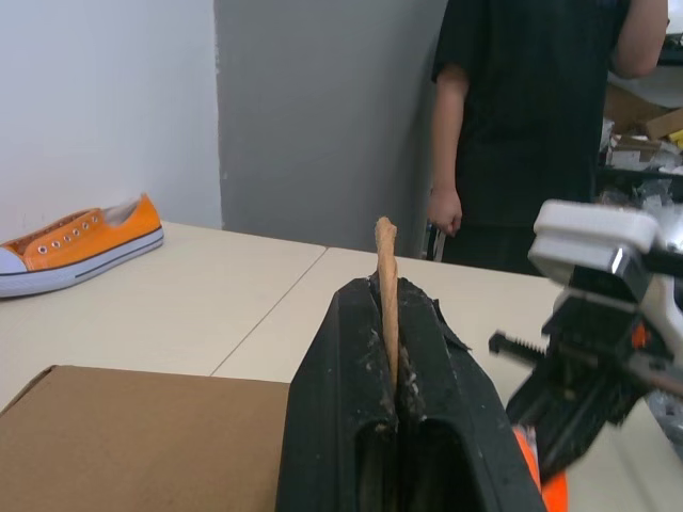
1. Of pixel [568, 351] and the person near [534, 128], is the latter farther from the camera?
Yes.
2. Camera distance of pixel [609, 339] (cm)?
Approx. 18.0 centimeters.
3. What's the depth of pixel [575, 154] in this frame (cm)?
Approx. 86.6 centimeters.
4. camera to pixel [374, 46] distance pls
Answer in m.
Approx. 0.881 meters.
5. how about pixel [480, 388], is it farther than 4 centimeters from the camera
Yes.
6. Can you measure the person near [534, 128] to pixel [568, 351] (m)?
Approx. 0.784 meters.
